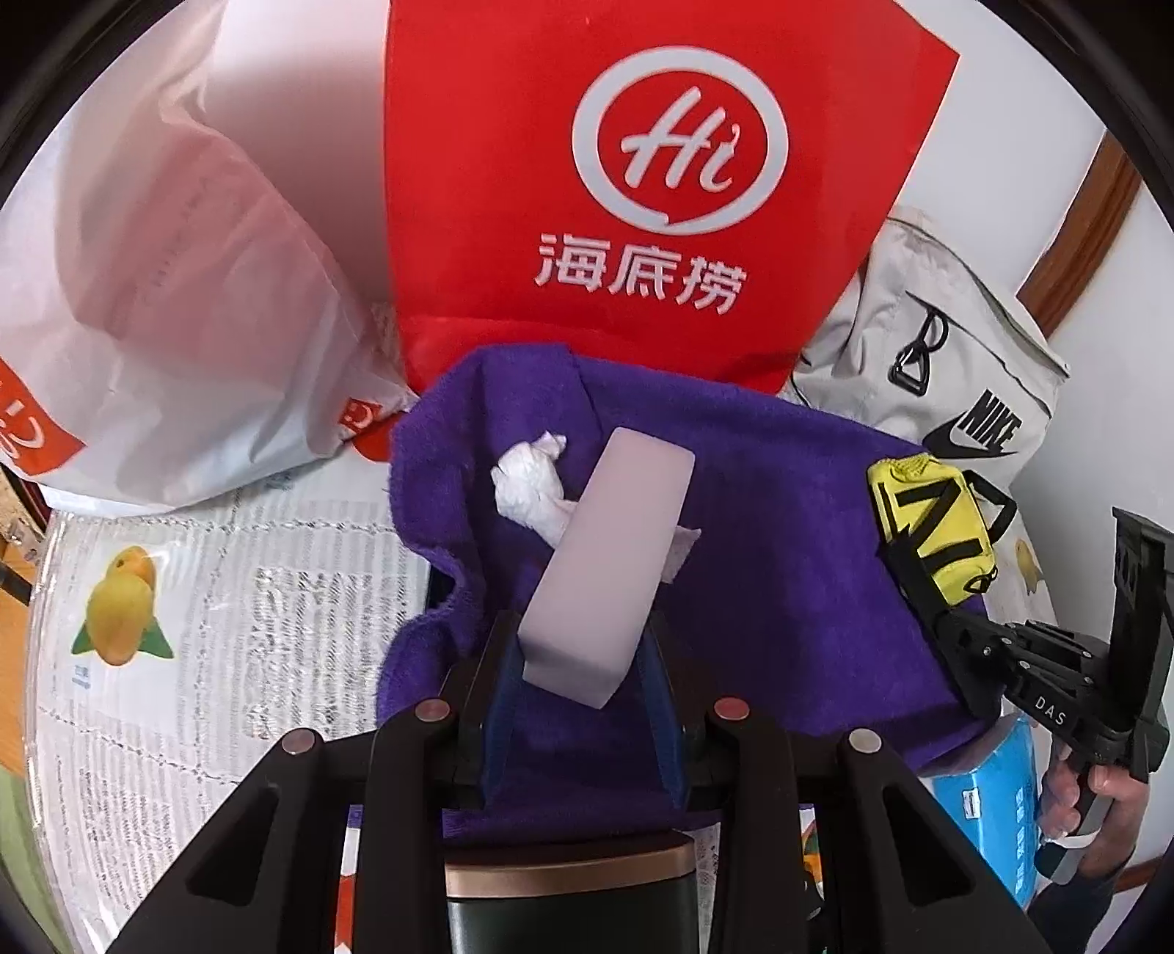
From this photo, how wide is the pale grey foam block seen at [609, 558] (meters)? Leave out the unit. 0.028
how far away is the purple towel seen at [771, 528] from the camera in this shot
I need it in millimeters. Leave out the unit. 234
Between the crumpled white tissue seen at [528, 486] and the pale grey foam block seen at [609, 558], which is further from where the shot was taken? crumpled white tissue
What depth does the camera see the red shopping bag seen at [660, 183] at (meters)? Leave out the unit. 0.141
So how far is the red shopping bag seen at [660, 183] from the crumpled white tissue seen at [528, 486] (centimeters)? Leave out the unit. 13.9
